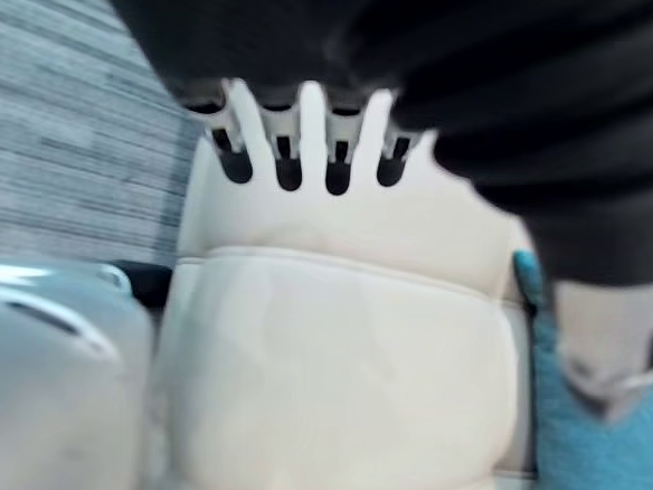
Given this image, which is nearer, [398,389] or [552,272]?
[552,272]

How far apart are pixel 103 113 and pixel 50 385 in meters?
0.539

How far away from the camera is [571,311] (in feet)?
0.325

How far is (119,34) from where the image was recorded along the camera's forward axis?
0.566m

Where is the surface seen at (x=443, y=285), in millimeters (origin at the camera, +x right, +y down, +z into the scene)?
(120, 42, 342)

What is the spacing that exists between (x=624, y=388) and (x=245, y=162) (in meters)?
0.171

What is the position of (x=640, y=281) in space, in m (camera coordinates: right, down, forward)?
(0.076, 0.009, 0.079)

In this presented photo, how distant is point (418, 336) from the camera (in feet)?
1.047

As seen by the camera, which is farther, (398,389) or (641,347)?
(398,389)

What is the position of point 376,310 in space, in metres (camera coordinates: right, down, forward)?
(0.046, 0.060, 0.306)

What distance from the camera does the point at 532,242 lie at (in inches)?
3.41

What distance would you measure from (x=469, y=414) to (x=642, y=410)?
162 millimetres

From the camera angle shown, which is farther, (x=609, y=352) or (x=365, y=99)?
(x=609, y=352)

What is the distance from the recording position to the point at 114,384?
6.84 inches

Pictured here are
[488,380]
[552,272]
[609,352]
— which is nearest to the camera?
[552,272]

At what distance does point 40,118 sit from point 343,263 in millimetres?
509

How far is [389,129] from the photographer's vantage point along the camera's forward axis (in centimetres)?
11.7

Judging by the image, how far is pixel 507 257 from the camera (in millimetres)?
400

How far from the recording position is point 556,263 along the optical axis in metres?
0.085

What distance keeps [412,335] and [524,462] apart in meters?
0.213

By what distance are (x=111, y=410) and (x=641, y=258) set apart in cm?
21.2

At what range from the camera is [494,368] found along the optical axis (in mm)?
361

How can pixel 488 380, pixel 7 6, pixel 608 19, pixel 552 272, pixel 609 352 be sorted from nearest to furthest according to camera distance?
pixel 608 19 < pixel 552 272 < pixel 609 352 < pixel 488 380 < pixel 7 6
